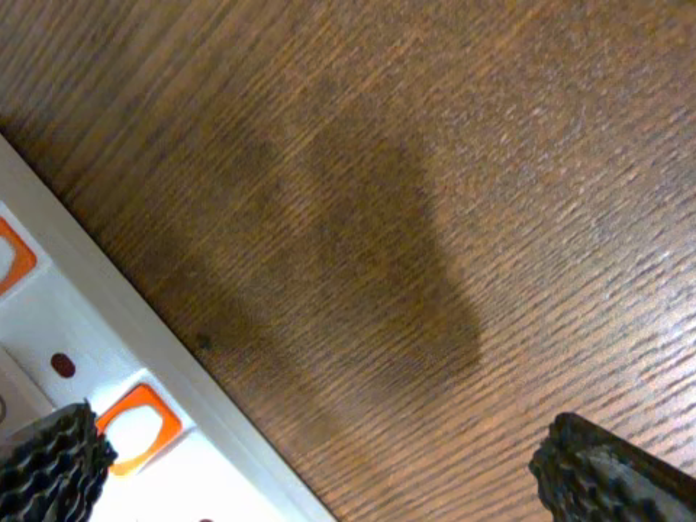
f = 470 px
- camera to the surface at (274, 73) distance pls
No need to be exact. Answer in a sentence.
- It's roughly 11 cm from the lens.
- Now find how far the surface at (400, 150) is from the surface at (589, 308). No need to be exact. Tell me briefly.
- About 6 cm, straight-line.
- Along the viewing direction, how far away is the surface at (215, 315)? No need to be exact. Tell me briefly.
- 13 cm.
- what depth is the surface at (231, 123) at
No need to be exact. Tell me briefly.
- Depth: 11 cm.
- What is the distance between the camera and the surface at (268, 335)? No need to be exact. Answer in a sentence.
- I'd estimate 13 cm.
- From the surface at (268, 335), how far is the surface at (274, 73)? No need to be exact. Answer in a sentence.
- It's about 7 cm.
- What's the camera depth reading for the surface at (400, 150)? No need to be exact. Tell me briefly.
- Somewhere near 11 cm.
